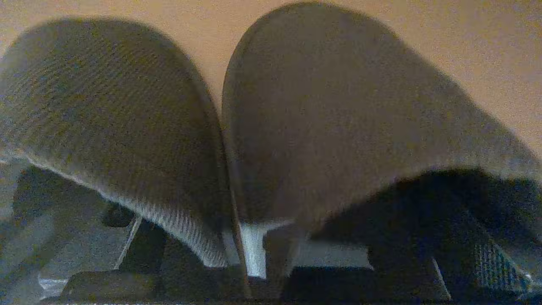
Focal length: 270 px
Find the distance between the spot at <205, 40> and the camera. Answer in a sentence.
From the viewpoint of this photo, the spot at <205, 40> is 15.6cm away.

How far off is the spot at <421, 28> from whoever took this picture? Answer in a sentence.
The depth of the spot at <421, 28> is 15.5cm.

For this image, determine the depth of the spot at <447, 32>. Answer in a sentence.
Relative to the camera, the spot at <447, 32> sits at a depth of 15.5cm.

